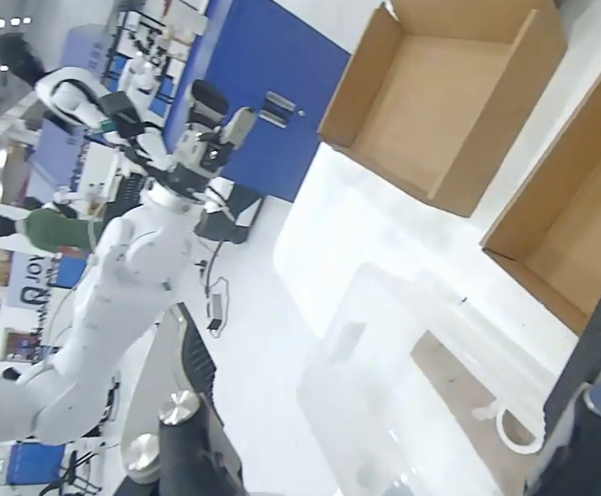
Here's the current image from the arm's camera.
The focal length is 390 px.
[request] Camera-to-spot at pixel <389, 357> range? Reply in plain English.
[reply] Measured from the camera, the spot at pixel <389, 357> is 18.6 in away.
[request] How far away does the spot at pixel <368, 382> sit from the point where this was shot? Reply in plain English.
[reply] The distance from the camera to the spot at pixel <368, 382> is 19.4 in.
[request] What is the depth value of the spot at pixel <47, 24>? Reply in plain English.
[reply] The spot at pixel <47, 24> has a depth from the camera of 187.6 in.
